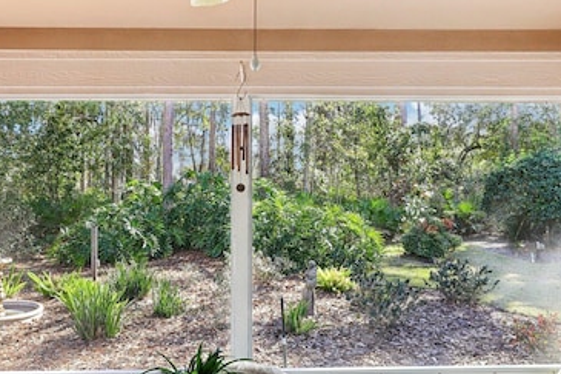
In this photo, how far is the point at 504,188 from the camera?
300cm

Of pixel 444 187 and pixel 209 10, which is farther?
pixel 444 187

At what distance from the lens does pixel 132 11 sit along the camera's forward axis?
8.06ft

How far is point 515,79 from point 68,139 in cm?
267

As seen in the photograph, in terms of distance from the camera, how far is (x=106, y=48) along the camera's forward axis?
8.81 ft

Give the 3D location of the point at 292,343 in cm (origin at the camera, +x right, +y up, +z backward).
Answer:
(7, -95, -286)

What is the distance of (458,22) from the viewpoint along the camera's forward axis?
271 centimetres

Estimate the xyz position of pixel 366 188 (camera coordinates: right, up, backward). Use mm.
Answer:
(521, -10, -2943)

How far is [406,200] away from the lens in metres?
2.97

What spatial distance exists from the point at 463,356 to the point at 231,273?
4.93 ft

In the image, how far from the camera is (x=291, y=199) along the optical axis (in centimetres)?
291

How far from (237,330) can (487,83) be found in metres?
2.07

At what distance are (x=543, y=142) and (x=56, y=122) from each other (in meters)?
2.96

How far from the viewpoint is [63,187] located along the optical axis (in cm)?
278

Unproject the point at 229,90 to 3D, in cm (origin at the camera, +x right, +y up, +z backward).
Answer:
(-30, 57, -276)

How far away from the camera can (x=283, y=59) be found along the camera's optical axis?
2.77 m

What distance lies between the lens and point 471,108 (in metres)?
2.97

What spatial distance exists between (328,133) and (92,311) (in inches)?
70.3

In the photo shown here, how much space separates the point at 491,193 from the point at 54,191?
2663mm

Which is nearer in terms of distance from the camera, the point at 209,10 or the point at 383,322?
the point at 209,10
